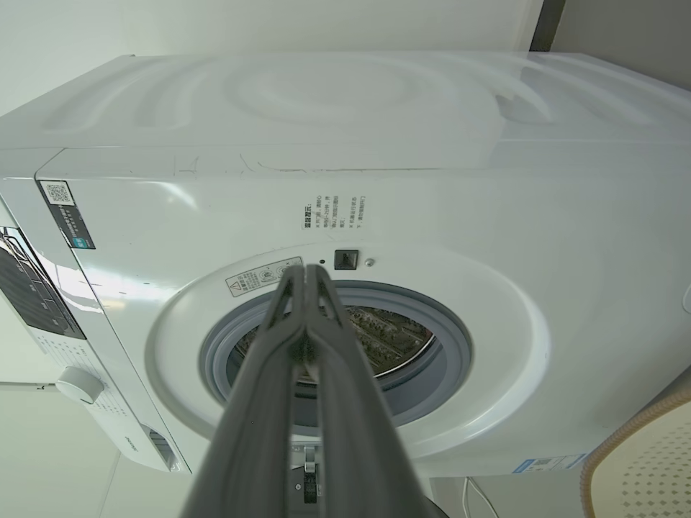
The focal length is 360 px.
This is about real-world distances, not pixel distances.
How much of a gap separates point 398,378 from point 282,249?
39.2 centimetres

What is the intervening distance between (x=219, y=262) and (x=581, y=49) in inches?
30.96

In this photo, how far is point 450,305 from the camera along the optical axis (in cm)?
39.3

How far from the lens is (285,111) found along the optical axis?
36.4 centimetres

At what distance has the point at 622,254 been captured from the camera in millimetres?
339

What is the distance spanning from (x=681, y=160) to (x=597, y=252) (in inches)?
3.57

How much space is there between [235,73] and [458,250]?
41.7 cm

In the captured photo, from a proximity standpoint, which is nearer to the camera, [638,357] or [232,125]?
[232,125]

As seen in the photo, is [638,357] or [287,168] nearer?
[287,168]

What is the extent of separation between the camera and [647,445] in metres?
0.446

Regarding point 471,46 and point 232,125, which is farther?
point 471,46

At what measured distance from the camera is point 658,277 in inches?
14.34

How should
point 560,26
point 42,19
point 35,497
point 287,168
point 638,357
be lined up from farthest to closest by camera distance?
point 35,497
point 560,26
point 42,19
point 638,357
point 287,168

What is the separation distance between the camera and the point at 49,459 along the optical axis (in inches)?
41.34

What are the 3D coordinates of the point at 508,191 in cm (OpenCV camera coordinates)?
(12.3, -5.1, 28.3)

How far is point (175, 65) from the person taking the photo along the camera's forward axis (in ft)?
1.754

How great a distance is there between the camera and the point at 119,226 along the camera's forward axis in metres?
0.267

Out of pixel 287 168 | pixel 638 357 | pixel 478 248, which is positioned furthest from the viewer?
pixel 638 357

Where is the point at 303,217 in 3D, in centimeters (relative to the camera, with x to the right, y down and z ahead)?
(-3.4, -3.3, 27.9)

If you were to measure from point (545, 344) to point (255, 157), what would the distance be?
0.374 meters

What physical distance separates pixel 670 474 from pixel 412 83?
2.010 feet

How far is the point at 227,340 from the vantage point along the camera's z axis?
39.0cm

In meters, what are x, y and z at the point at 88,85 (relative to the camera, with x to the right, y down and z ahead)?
(-0.342, -0.233, 0.424)
